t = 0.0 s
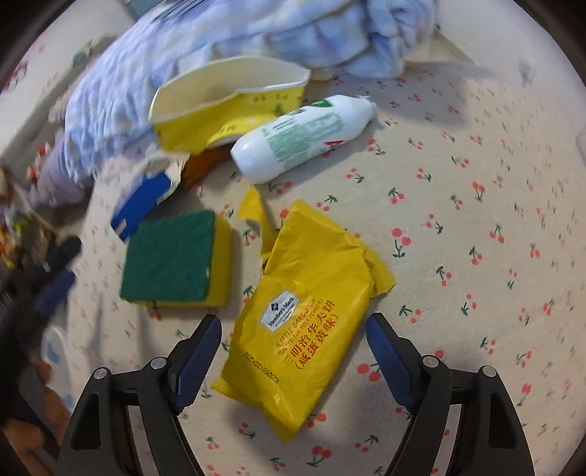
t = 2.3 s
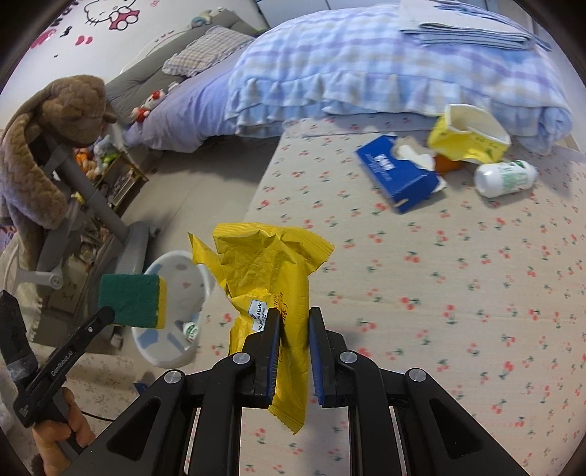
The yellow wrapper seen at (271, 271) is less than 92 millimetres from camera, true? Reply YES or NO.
NO
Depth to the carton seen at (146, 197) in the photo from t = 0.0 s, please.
around 147 millimetres
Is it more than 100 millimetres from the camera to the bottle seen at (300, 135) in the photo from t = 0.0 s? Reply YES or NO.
YES
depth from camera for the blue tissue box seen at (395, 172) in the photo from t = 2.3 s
around 219 millimetres
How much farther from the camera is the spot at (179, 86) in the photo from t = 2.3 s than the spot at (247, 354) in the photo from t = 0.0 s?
822 millimetres
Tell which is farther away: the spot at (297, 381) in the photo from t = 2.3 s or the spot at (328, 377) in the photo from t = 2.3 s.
the spot at (297, 381) in the photo from t = 2.3 s
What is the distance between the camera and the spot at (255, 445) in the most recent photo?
around 167 millimetres
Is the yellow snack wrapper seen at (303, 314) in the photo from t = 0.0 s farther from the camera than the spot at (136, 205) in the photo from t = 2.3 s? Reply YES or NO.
NO
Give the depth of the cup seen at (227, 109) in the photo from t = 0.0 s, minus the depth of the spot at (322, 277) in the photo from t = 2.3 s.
-73 millimetres
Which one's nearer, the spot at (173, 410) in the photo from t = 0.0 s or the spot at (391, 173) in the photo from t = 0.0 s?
the spot at (173, 410) in the photo from t = 0.0 s
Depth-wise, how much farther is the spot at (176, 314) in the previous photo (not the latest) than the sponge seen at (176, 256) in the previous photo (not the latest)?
around 21 millimetres
